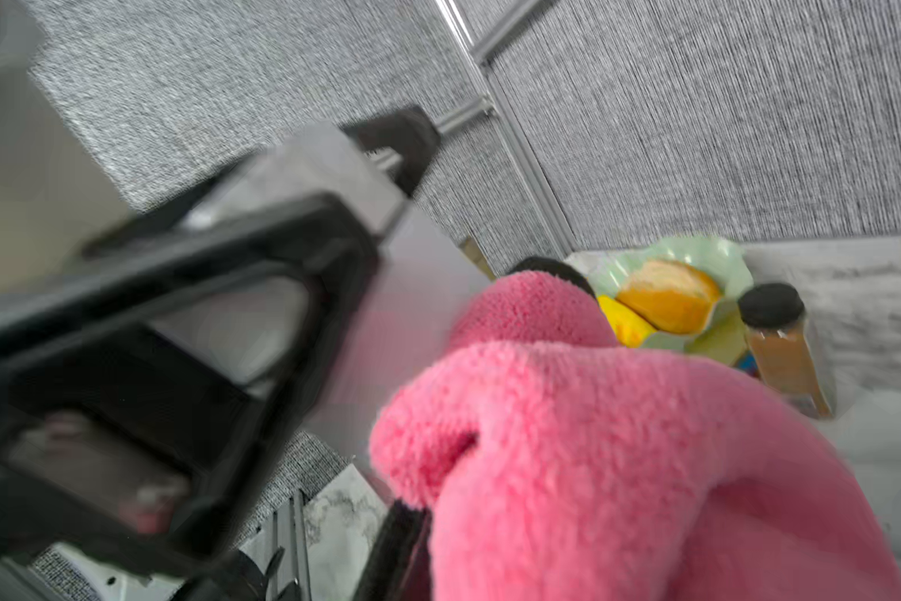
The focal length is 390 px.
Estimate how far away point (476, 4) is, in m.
0.770
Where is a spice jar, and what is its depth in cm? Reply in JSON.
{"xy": [783, 343], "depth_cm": 30.5}
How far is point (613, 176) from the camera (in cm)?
77.3
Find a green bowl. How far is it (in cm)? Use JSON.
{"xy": [714, 254], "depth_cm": 50.6}
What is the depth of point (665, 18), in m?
0.541
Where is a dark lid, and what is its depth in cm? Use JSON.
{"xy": [771, 304], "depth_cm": 30.4}
